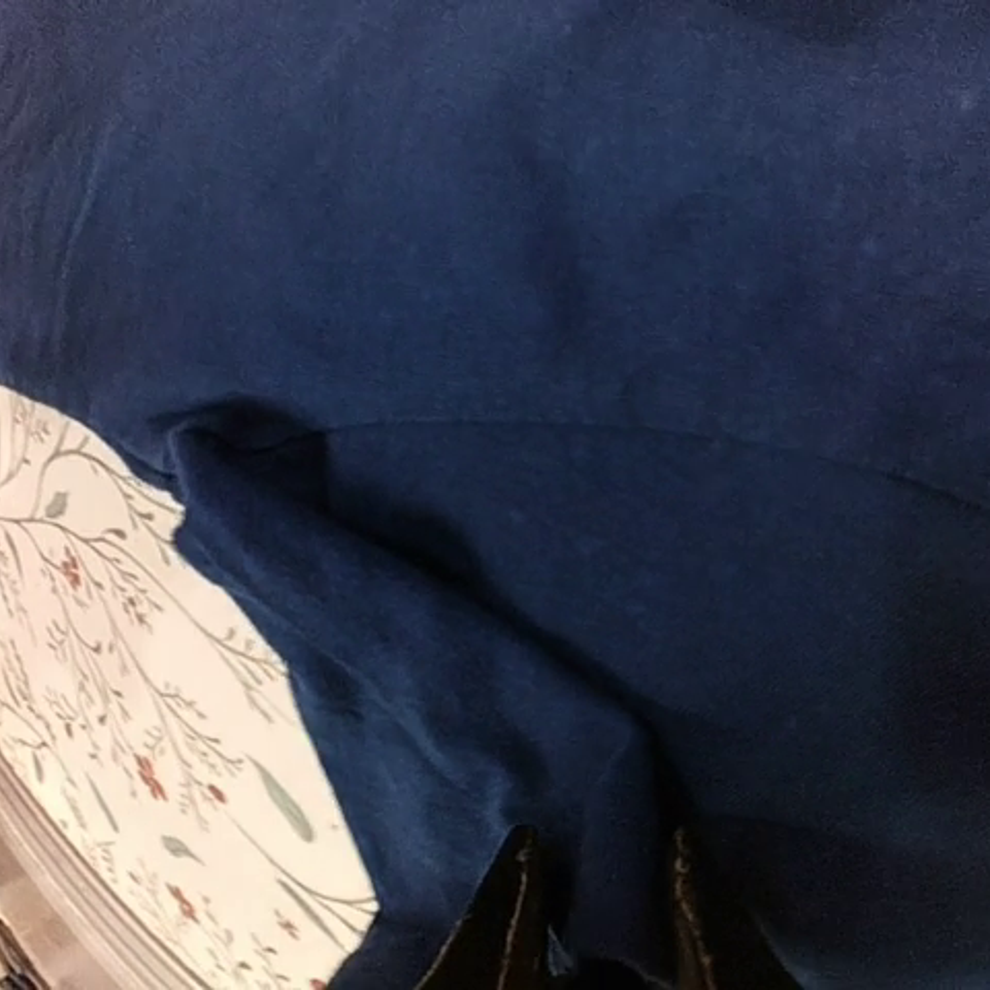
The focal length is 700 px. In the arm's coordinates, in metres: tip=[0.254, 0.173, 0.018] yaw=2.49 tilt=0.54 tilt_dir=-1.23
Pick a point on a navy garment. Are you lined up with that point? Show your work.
Navy garment: pixel (710, 403)
Where the gripper would land: (626, 820)
Error right in the picture ~ 0.012 m
Error up in the picture ~ 0.063 m
Picture right, in the arm's axes = (cos(yaw), sin(yaw)) = (cos(2.49), sin(2.49)) = (-0.795, 0.606)
Picture up, in the arm's axes = (-sin(yaw), cos(yaw)) = (-0.606, -0.795)
Move = error right * picture right + error up * picture up = 0.012 * (-0.795, 0.606) + 0.063 * (-0.606, -0.795) = (-0.048, -0.043) m
Target = tip + move = (0.254, 0.173) + (-0.048, -0.043) = (0.206, 0.130) m
Length of the move = sqrt((-0.048)**2 + (-0.043)**2) = 0.064 m
Lined up (within 0.02 m)? 0.064 >= 0.02, so no
